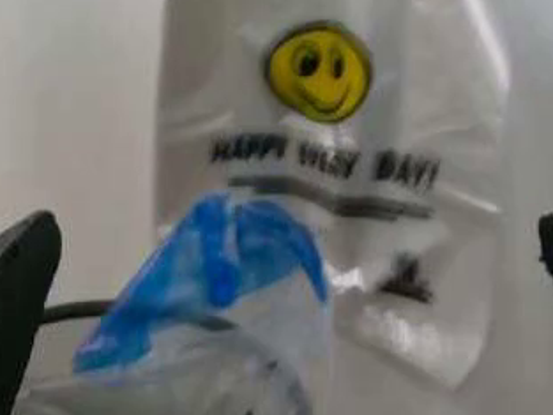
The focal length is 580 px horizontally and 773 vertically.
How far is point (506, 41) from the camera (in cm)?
44.1
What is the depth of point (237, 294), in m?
0.35
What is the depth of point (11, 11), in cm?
63.5
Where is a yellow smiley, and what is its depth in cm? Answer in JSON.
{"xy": [318, 67], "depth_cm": 49.9}
